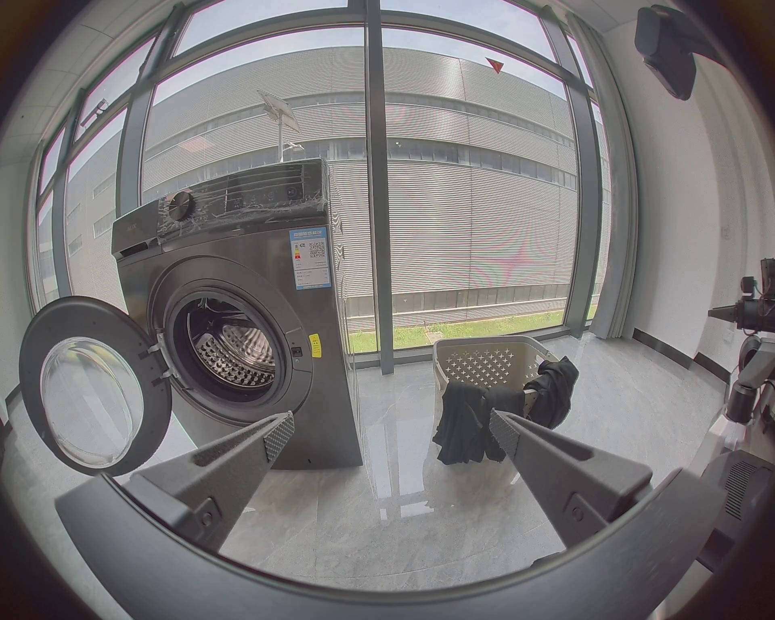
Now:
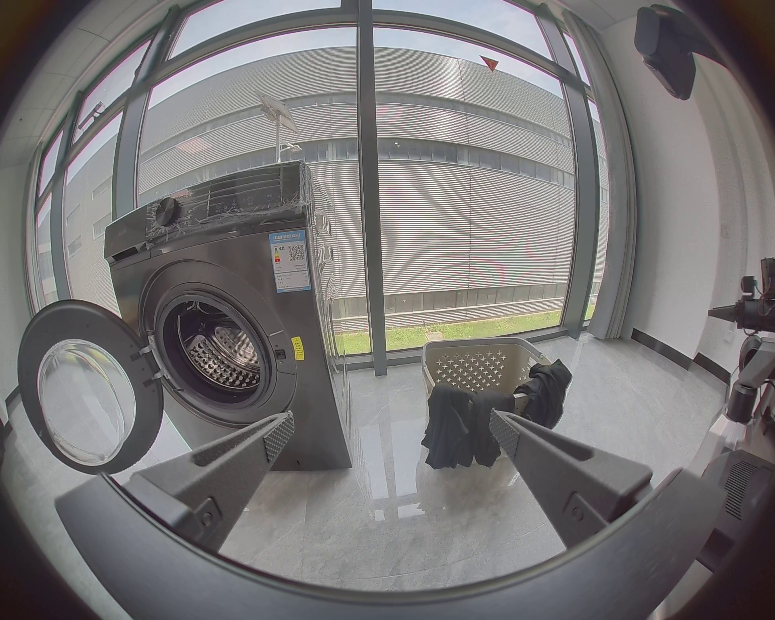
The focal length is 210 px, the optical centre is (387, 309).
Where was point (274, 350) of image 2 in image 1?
[290, 347]
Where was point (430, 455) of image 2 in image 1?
[442, 451]
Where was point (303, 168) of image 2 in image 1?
[325, 165]
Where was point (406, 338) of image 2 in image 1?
[407, 338]
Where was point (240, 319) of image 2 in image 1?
[256, 317]
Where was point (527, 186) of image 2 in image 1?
[531, 187]
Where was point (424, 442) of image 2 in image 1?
[435, 439]
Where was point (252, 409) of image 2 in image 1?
[265, 407]
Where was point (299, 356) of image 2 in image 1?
[316, 354]
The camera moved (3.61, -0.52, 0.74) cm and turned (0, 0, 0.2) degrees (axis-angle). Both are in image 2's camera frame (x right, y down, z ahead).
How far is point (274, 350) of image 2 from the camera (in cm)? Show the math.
Match in image 1: (290, 347)
Lens distortion: too large to triangulate
Depth by eye ≈ 41.2 cm
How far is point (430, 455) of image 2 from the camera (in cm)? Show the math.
Match in image 1: (442, 451)
Lens distortion: too large to triangulate
Depth by eye ≈ 47.6 cm
